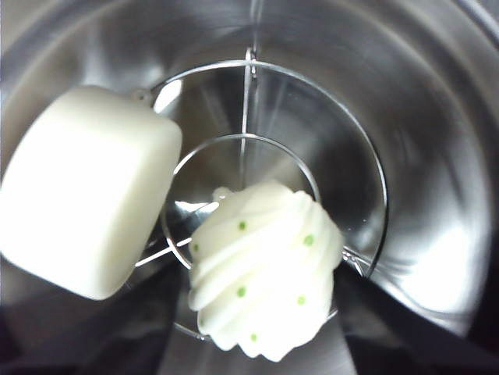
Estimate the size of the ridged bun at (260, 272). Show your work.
Physical size ≈ 5.1 cm
Opposite edges: (243, 352), (279, 184)
Size in the image = √((279 − 243)² + (352 − 184)²) = 172 px
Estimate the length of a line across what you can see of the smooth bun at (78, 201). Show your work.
Physical size ≈ 5.4 cm
Opposite edges: (43, 279), (125, 98)
Size in the image = √((125 − 43)² + (279 − 98)²) = 199 px
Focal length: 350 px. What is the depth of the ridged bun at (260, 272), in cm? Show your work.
Depth = focal length × physical size / size in the image = 350 × 5.1 / 172 = 10.4 cm
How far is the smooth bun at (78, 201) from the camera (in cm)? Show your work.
Depth = focal length × physical size / size in the image = 350 × 5.4 / 199 = 9.5 cm
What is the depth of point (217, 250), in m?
0.104
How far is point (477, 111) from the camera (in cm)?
11.4
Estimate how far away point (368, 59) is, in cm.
12.2
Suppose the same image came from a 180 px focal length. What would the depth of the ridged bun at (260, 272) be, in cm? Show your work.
Depth = focal length × physical size / size in the image = 180 × 5.1 / 172 = 5.3 cm
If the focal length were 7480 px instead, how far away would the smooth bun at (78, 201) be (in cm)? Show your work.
Depth = focal length × physical size / size in the image = 7480 × 5.4 / 199 = 203.0 cm
